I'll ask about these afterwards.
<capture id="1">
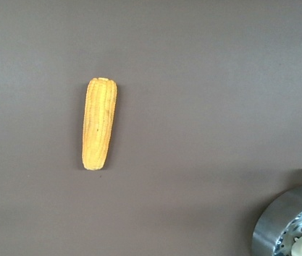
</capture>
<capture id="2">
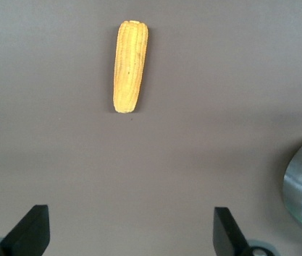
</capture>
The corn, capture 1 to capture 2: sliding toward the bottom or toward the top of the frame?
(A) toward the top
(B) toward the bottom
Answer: (A) toward the top
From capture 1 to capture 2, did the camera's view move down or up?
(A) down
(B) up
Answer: (A) down
